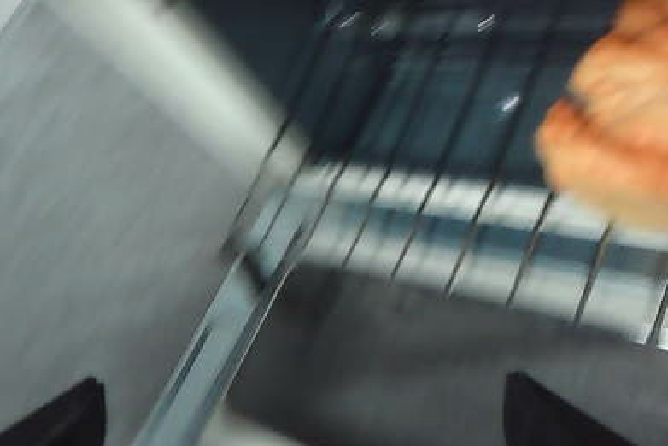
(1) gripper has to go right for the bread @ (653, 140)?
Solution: Yep
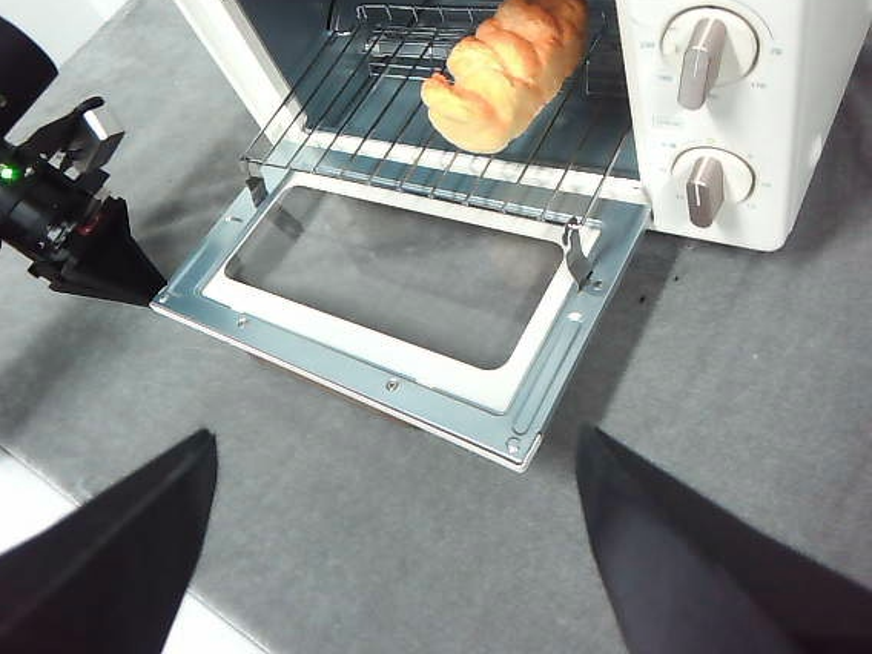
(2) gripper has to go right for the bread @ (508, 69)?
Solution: Yep
